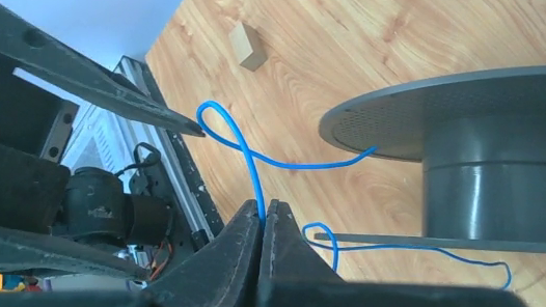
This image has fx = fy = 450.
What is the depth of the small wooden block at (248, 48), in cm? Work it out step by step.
True size: about 5.8 cm
Edges: (238, 23), (256, 68)
Apparent size = sqrt((256 - 238)^2 + (68 - 23)^2) = 48 px
Depth = focal length * true size / apparent size = 450 * 5.8 / 48 = 54.4 cm
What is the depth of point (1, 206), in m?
0.21
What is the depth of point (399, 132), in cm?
23.9
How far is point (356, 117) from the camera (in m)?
0.22
